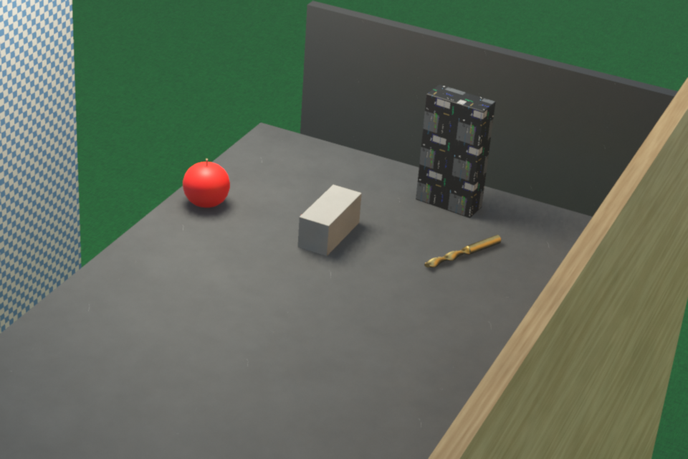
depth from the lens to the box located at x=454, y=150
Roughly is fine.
2.0 m

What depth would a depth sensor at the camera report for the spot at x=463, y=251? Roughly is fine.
1.9 m

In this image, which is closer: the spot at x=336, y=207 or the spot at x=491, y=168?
The spot at x=336, y=207

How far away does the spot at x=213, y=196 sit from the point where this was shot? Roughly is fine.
2.0 m

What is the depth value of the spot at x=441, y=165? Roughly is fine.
2.0 m

